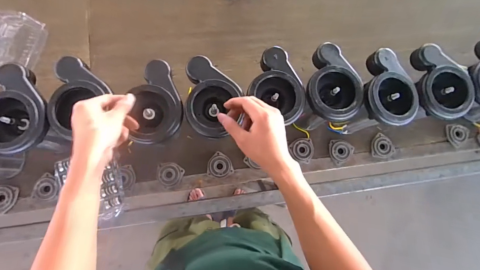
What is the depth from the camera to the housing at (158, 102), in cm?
51.3
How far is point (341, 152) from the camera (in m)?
0.699
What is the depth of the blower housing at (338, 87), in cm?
56.4
